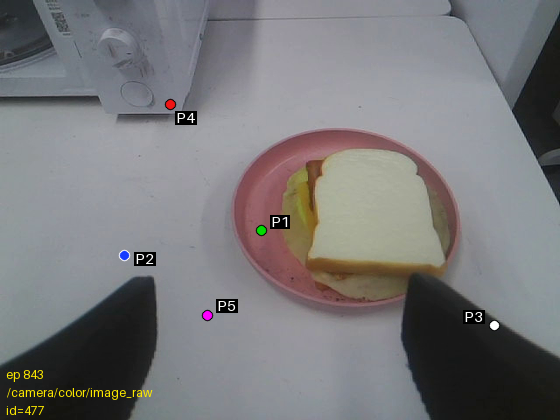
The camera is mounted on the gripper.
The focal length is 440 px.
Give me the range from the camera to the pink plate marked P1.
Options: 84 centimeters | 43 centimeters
43 centimeters
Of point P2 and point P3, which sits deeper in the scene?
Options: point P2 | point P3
point P2
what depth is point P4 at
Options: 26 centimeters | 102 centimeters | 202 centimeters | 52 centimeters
52 centimeters
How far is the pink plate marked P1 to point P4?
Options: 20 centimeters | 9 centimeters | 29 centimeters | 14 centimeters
20 centimeters
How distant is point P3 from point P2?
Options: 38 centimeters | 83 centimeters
38 centimeters
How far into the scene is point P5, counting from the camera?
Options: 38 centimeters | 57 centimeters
38 centimeters
